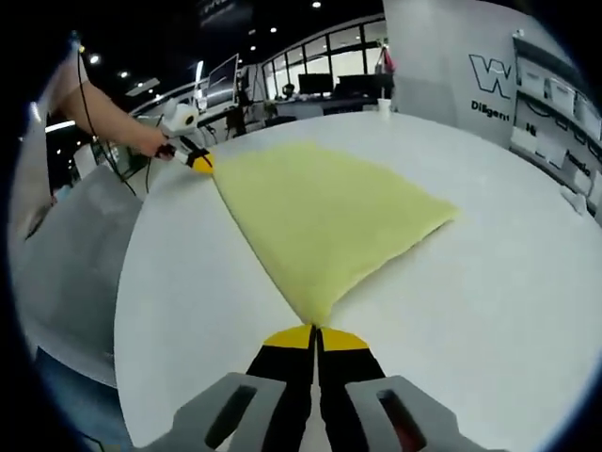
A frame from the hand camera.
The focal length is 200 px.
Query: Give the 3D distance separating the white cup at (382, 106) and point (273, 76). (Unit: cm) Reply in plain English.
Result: A string stretched from the white cup at (382, 106) to point (273, 76) would measure 589.7 cm.
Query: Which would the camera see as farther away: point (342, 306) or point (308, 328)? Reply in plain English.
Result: As for point (342, 306) and point (308, 328), the farther away is point (342, 306).
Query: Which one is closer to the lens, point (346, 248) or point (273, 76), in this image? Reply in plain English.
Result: Of point (346, 248) and point (273, 76), nearest the camera position is point (346, 248).
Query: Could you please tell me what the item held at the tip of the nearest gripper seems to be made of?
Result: Soft fabric
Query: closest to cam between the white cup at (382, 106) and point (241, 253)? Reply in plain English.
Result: The nearer to the camera, of the white cup at (382, 106) and point (241, 253), is point (241, 253).
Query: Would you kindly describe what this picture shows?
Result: Two grippers with yellow tips, one close to the camera and one across the table near a person's arm, hold corners of a yellow-green cloth on a white table in an office-like room.
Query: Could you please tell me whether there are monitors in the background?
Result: Yes, there are monitors in the background.
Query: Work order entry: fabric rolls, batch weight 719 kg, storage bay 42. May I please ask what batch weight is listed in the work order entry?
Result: The listed batch weight is 719 kg.
